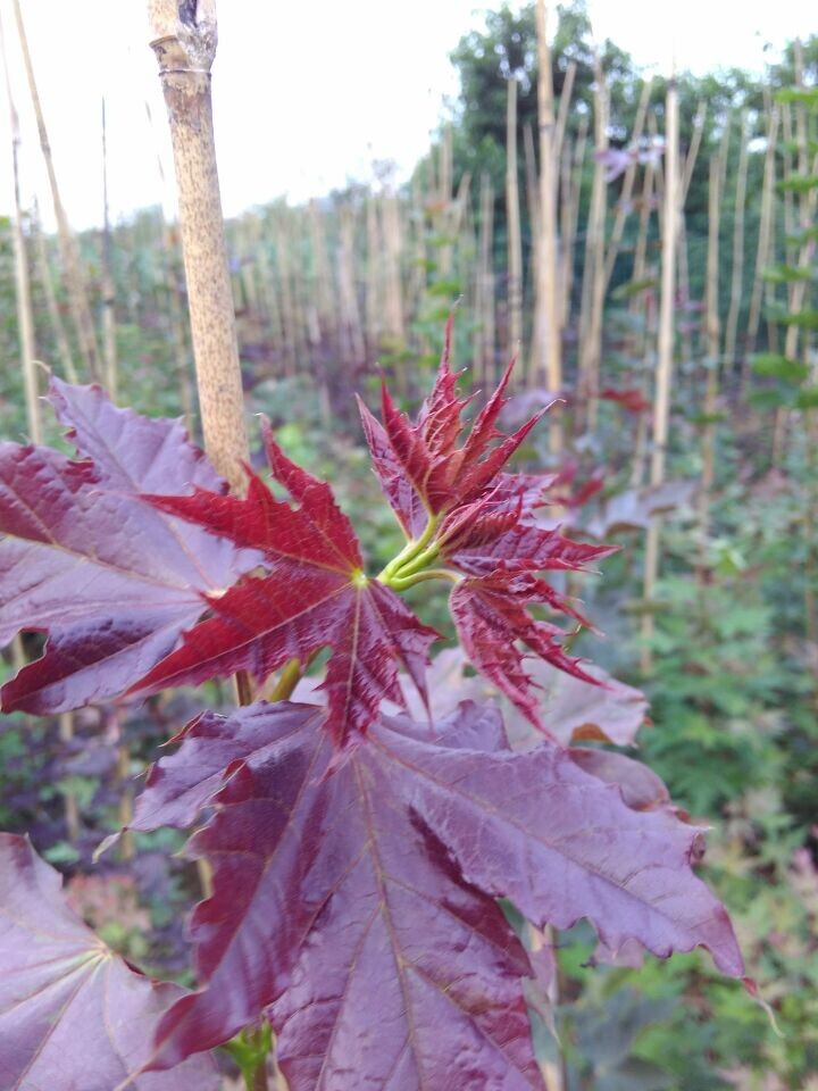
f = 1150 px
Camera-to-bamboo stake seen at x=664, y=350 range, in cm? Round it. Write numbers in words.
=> Two hundred eleven centimetres
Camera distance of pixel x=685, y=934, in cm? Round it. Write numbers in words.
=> Seventy-three centimetres
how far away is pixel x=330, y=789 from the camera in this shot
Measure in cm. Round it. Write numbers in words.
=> Seventy-five centimetres
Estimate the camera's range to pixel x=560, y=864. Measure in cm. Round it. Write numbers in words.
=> Seventy-five centimetres
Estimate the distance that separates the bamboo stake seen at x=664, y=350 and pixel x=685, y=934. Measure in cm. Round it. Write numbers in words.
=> One hundred fifty-three centimetres
